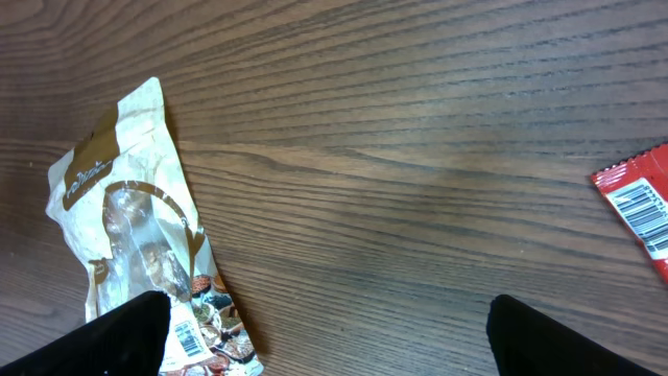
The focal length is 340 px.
Query: How far is point (219, 322) away from point (295, 327)?
1) 5.0 centimetres
2) 2.8 centimetres
3) 8.9 centimetres
Result: 1
Query: In the actual world, point (647, 57) is how far from point (326, 70)?
1) 15.0 centimetres
2) 10.6 centimetres
Result: 1
Query: Camera distance of point (295, 327)?
1) 22.4 centimetres
2) 13.5 centimetres
3) 62.0 centimetres
4) 37.3 centimetres
Result: 1
Query: Estimate the distance from the camera to point (219, 322).
1) 43.6 centimetres
2) 22.2 centimetres
Result: 2
Query: closest to cam between point (135, 134) and point (326, 70)?
1) point (135, 134)
2) point (326, 70)
Result: 2
Query: How far back from the lens is point (647, 57)?
1) 7.4 centimetres
2) 14.5 centimetres
Result: 2
Query: Less than 8 centimetres from the camera: is that where point (563, 39) is?
1) No
2) Yes
Result: 1
